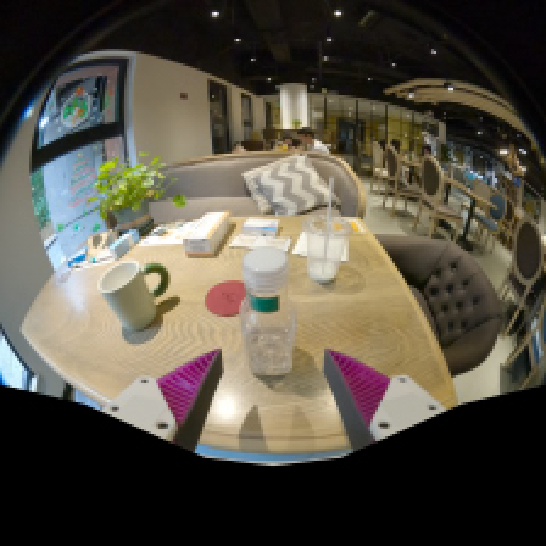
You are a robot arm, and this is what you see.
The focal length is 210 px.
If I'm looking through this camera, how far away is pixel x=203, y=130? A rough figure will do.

about 264 cm

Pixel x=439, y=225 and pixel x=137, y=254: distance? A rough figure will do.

about 340 cm

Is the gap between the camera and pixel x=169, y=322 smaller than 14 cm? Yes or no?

no

